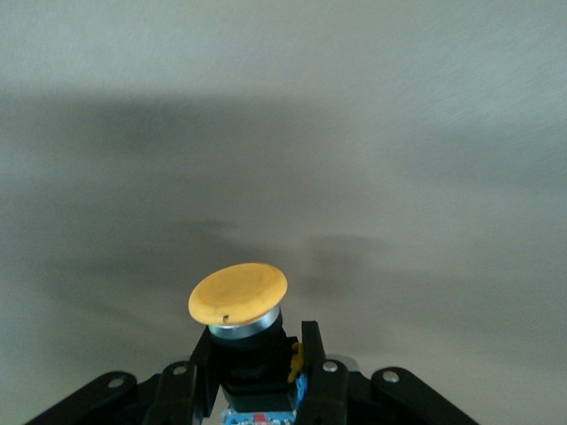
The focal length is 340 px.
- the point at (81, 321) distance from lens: 10 in
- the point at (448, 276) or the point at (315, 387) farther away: the point at (448, 276)
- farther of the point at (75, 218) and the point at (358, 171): the point at (75, 218)
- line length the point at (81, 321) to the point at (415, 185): 10 in
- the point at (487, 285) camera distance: 8 in
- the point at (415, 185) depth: 7 in
